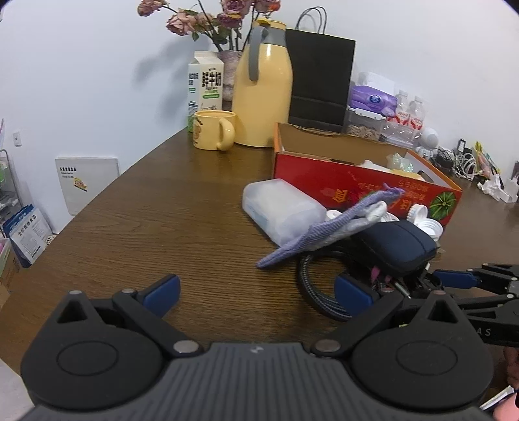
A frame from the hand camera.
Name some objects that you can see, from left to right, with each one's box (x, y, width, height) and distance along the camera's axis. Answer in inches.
- milk carton: [188, 51, 36, 81]; 20.6 in
- yellow mug: [192, 110, 44, 41]; 19.0 in
- flower vase: [217, 51, 25, 60]; 21.6 in
- yellow thermos jug: [232, 18, 61, 129]; 18.4 in
- clear plastic container: [242, 179, 84, 67]; 9.7 in
- purple cloth strap: [256, 184, 148, 85]; 6.2 in
- red cardboard box: [273, 123, 189, 103]; 11.8 in
- black paper bag: [286, 29, 70, 103]; 21.8 in
- black braided cable: [296, 249, 55, 72]; 7.3 in
- clear plastic container: [345, 107, 41, 34]; 24.2 in
- purple tissue pack: [349, 85, 48, 32]; 22.3 in
- dark blue pouch: [352, 220, 86, 58]; 7.8 in
- clear plastic container: [380, 132, 34, 17]; 24.7 in
- clear plastic bottle: [388, 90, 22, 36]; 25.8 in
- clear plastic bottle: [408, 96, 18, 35]; 25.4 in

